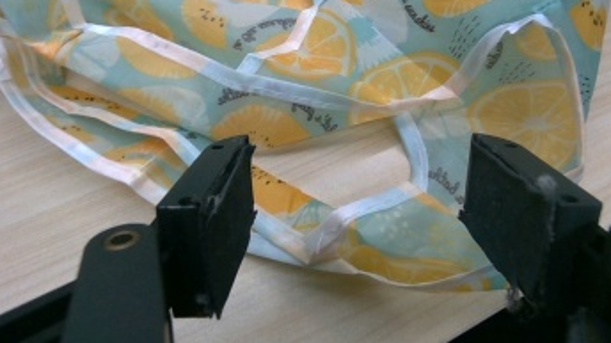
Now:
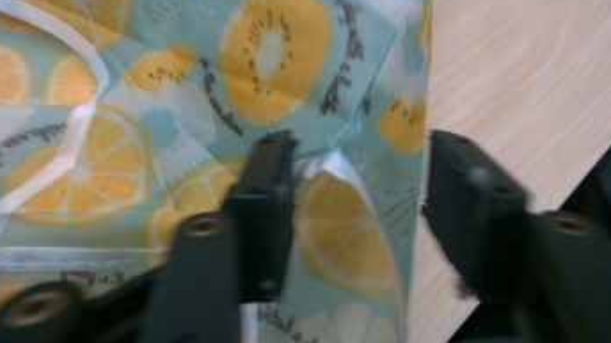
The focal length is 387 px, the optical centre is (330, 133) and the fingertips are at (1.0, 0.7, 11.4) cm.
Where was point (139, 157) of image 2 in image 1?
[345, 47]
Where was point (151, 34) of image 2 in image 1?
out of view
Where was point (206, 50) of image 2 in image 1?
out of view
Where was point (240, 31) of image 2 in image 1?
out of view
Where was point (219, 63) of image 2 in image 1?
out of view
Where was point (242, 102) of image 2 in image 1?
[438, 3]
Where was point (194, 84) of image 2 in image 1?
out of view
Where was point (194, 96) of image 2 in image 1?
[391, 7]
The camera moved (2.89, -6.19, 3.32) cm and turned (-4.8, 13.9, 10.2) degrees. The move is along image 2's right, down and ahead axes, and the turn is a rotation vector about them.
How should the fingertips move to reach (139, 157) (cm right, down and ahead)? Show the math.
Match in image 1: (345, 47)
Lens distortion: small
Without the rotation = (345, 47) rotated by (4.8, -13.9, -10.2) degrees = (230, 17)
Shift in y = 17 - 157 = -140 px
Pixels from centre = 17 - 133 = -116 px
Depth = (focal length × move down - pixels from centre × move ahead) / shift = (387 × (-6.19) - (-116) × 3.32) / (-140) = (-2395.53 - (-385.12)) / (-140) = -2010.41 / (-140) = 14.4 cm
Right of the camera = (x - centre x) × depth / focal length = (139 - 330) × 14.4 / 387 = -7.1 cm
Down from the camera = (y - centre y) × depth / focal length = (157 - 133) × 14.4 / 387 = 0.9 cm
Offset = (right, down, depth) - fingertips = (-7.1, 0.9, 14.4) - (1.0, 0.7, 11.4) = (-8.1, 0.2, 3.0) cm
Would closing now pinch that exact spot? no
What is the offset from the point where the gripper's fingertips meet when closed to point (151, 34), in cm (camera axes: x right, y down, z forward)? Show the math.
Match in image 1: out of view, so can't triangulate
Depth ≈ 16.1 cm
Right of the camera = (x - centre x) × depth / focal length = (151 - 330) × 16.1 / 387 = -7.4 cm
Down from the camera = (y - centre y) × depth / focal length = (34 - 133) × 16.1 / 387 = -4.1 cm
Offset = (right, down, depth) - fingertips = (-7.4, -4.1, 16.1) - (1.0, 0.7, 11.4) = (-8.4, -4.8, 4.7) cm
Would closing now pinch that exact spot? no
